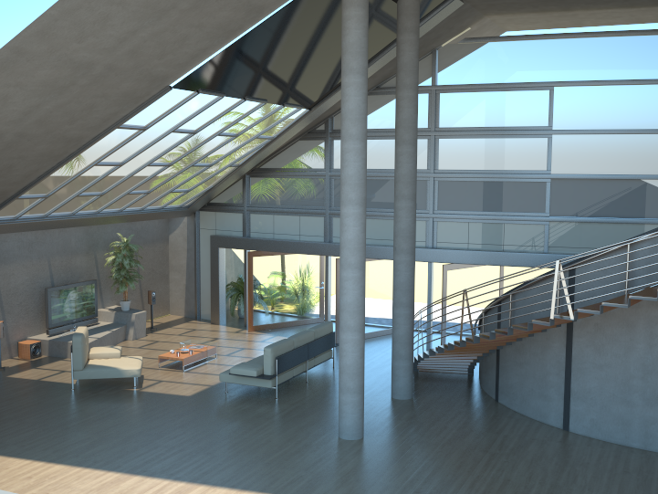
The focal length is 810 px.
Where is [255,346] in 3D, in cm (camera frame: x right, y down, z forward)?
(-164, 223, 1815)

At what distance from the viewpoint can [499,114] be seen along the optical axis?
16.9m

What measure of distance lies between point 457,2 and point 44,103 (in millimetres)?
7606

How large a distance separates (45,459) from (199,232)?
1066cm

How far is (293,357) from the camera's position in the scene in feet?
47.6

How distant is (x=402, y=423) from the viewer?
1274 cm

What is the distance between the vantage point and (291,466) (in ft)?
35.7

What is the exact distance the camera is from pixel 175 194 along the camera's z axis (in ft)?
61.7

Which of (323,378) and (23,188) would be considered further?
(323,378)

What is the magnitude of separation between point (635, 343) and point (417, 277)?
60.7 ft

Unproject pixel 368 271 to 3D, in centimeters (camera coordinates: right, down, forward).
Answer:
(92, 58, 1892)

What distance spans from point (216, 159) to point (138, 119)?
437 cm

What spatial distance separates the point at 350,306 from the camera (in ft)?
38.5

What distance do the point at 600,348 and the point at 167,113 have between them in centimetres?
784

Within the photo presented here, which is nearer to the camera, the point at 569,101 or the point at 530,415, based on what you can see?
the point at 530,415

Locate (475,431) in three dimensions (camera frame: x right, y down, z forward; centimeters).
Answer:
(224, 282, 1236)

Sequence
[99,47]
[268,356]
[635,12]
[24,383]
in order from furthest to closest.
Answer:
[635,12], [24,383], [268,356], [99,47]

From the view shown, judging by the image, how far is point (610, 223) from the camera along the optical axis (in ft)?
53.8

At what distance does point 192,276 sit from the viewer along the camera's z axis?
21.4 m

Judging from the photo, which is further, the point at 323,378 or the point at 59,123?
the point at 323,378

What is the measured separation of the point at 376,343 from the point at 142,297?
252 inches

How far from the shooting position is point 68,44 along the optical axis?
32.8 ft

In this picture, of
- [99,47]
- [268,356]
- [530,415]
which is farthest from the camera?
[268,356]
